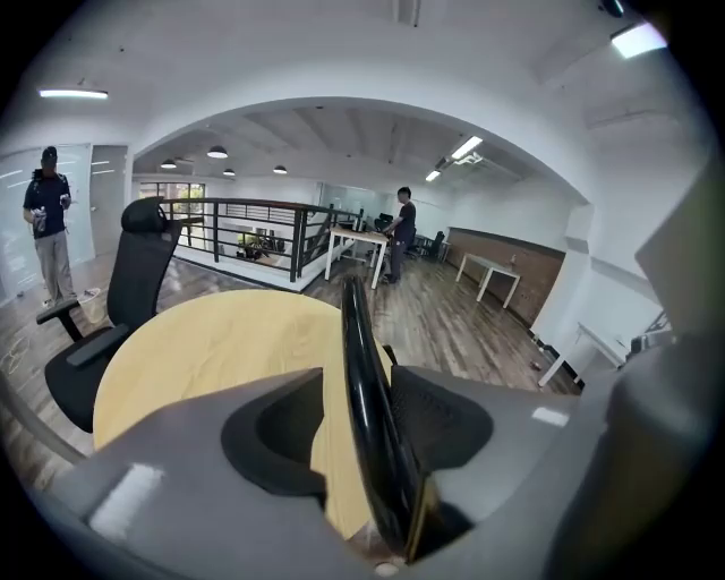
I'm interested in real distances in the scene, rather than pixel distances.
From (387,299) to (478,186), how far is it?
5.09 metres

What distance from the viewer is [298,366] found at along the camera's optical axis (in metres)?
0.31

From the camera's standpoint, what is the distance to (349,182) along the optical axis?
19.202 ft

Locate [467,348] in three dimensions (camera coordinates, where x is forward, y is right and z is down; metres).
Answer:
(1.560, 1.157, 0.683)

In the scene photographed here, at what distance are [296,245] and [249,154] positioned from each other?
6.70 metres

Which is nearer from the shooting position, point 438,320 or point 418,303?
point 438,320

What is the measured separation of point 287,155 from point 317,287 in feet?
21.00

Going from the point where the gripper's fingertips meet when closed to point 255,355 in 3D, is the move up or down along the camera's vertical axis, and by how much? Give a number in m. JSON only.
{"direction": "down", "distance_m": 0.096}

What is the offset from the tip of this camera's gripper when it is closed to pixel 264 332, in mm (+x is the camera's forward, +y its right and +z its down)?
(261, -231, 63)

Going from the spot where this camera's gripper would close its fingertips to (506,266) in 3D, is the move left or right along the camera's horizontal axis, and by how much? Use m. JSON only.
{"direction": "right", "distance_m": 3.205}

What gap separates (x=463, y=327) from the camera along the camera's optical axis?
193.2 cm

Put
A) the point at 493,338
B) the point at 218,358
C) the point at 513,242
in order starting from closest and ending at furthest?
the point at 218,358, the point at 493,338, the point at 513,242

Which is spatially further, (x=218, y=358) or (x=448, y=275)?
(x=448, y=275)

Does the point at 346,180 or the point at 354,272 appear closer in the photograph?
the point at 354,272

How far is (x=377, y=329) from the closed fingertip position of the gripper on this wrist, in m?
1.58

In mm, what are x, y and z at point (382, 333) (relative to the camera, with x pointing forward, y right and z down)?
(1573, 232, 473)

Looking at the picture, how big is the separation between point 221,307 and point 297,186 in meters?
7.02

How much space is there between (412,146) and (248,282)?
5469mm

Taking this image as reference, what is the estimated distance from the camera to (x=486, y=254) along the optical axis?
147.05 inches

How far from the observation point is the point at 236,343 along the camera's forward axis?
0.32 meters

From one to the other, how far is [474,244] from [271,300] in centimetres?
545.4

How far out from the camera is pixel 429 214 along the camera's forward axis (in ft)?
19.07

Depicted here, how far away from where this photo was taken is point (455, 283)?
374.3 cm

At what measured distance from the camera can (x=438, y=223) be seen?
5851 mm

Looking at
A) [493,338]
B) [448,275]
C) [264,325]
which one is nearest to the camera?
[264,325]

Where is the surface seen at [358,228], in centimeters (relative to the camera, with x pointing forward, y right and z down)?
(228.8, 0.9, -77.2)

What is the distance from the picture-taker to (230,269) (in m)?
1.97
